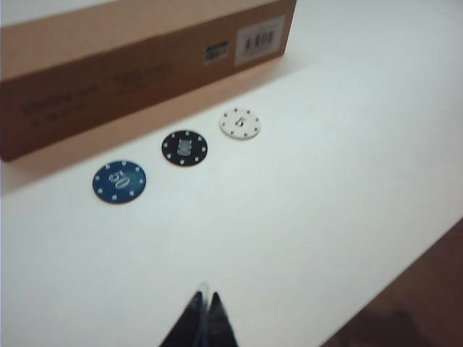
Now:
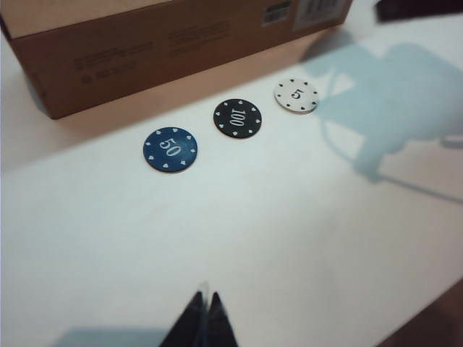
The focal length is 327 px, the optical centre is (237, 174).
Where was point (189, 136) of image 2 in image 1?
[137, 168]
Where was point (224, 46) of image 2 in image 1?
[169, 83]
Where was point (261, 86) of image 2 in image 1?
[206, 117]
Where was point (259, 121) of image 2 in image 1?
[205, 149]
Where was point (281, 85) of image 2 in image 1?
[225, 115]
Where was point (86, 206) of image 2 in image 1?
[36, 243]
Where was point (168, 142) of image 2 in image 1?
[116, 175]
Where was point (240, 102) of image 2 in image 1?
[187, 133]
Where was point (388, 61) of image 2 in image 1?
[323, 86]
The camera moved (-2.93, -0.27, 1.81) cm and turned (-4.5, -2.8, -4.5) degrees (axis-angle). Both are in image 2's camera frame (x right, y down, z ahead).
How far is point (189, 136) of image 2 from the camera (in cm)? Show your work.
In image 1: (137, 168)
Lens distortion: small
Without the rotation = (137, 168) rotated by (4.5, 2.8, 4.5) degrees = (156, 135)
Shift in x = 156 - 189 = -33 px
Pixels from centre = 156 - 237 = -81 px
Depth = (focal length · move right - pixels from centre · move ahead) / shift = (327 · (-2.93) - (-81) · 1.81) / (-33) = (-958.11 - (-146.61)) / (-33) = -811.5 / (-33) = 24.6 cm
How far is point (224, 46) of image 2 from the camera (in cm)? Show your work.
In image 1: (169, 83)
Lens distortion: small
Without the rotation = (169, 83) rotated by (4.5, 2.8, 4.5) degrees = (192, 51)
Shift in x = 192 - 224 = -32 px
Pixels from centre = 192 - 237 = -45 px
Depth = (focal length · move right - pixels from centre · move ahead) / shift = (327 · (-2.93) - (-45) · 1.81) / (-32) = (-958.11 - (-81.45)) / (-32) = -876.66 / (-32) = 27.4 cm
